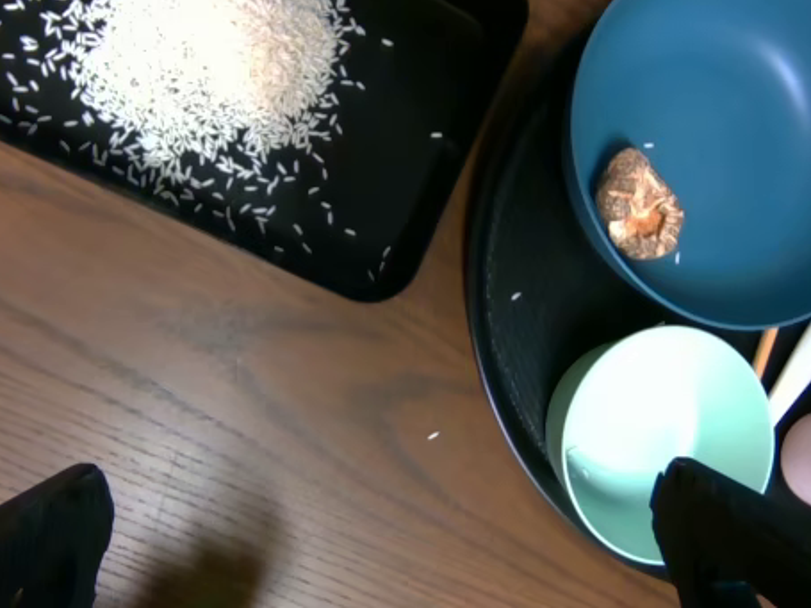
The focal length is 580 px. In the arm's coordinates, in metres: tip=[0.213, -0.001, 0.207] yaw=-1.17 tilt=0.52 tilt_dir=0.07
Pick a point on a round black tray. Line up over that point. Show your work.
Round black tray: pixel (551, 305)
Where the gripper would land: (306, 362)
Offset right in the picture ~ 0.137 m
Offset up in the picture ~ 0.032 m
Picture right, in the arm's axes = (cos(yaw), sin(yaw)) = (cos(-1.17), sin(-1.17)) = (0.390, -0.921)
Picture up, in the arm's axes = (-sin(yaw), cos(yaw)) = (0.921, 0.390)
Move = offset right * picture right + offset up * picture up = 0.137 * (0.390, -0.921) + 0.032 * (0.921, 0.390) = (0.083, -0.114) m
Goal = tip + move = (0.213, -0.001) + (0.083, -0.114) = (0.296, -0.115) m
Distance to move = sqrt(0.083**2 + (-0.114)**2) = 0.141 m
Lined up before the move (within 0.02 m)? 0.141 >= 0.02, so no
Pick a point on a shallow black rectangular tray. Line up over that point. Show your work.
Shallow black rectangular tray: pixel (444, 9)
Where the gripper would land: (306, 362)
Offset right in the picture ~ 0.073 m
Offset up in the picture ~ 0.197 m
Picture right, in the arm's axes = (cos(yaw), sin(yaw)) = (cos(-1.17), sin(-1.17)) = (0.390, -0.921)
Picture up, in the arm's axes = (-sin(yaw), cos(yaw)) = (0.921, 0.390)
Move = offset right * picture right + offset up * picture up = 0.073 * (0.390, -0.921) + 0.197 * (0.921, 0.390) = (0.210, 0.010) m
Goal = tip + move = (0.213, -0.001) + (0.210, 0.010) = (0.423, 0.009) m
Distance to move = sqrt(0.210**2 + 0.010**2) = 0.210 m
Lined up before the move (within 0.02 m)? 0.210 >= 0.02, so no
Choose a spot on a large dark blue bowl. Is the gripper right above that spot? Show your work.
Large dark blue bowl: pixel (738, 70)
Where the gripper would land: (306, 362)
Offset right in the picture ~ 0.253 m
Offset up in the picture ~ 0.175 m
Picture right, in the arm's axes = (cos(yaw), sin(yaw)) = (cos(-1.17), sin(-1.17)) = (0.390, -0.921)
Picture up, in the arm's axes = (-sin(yaw), cos(yaw)) = (0.921, 0.390)
Move = offset right * picture right + offset up * picture up = 0.253 * (0.390, -0.921) + 0.175 * (0.921, 0.390) = (0.260, -0.165) m
Goal = tip + move = (0.213, -0.001) + (0.260, -0.165) = (0.473, -0.166) m
Distance to move = sqrt(0.260**2 + (-0.165)**2) = 0.308 m
Lined up (within 0.02 m)? 0.308 >= 0.02, so no
